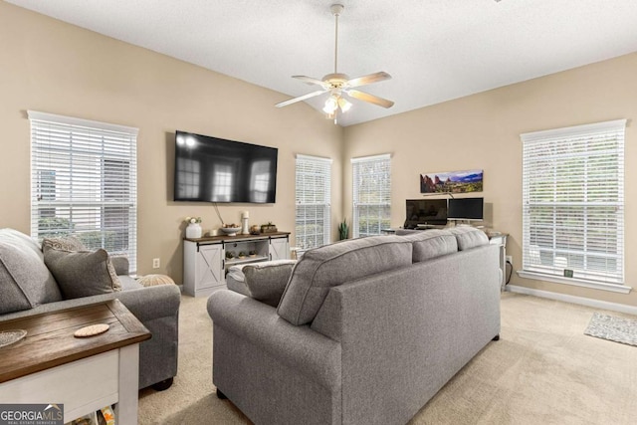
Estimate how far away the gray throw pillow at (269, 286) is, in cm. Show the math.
Edge pixels: (241, 268), (293, 268)
True size ~ 28.6 cm
Size in the image = 293 - 241 = 52 px
Focal length ~ 300 px
Distance = focal length * true size / size in the image = 300 * 28.6 / 52 = 165.0 cm
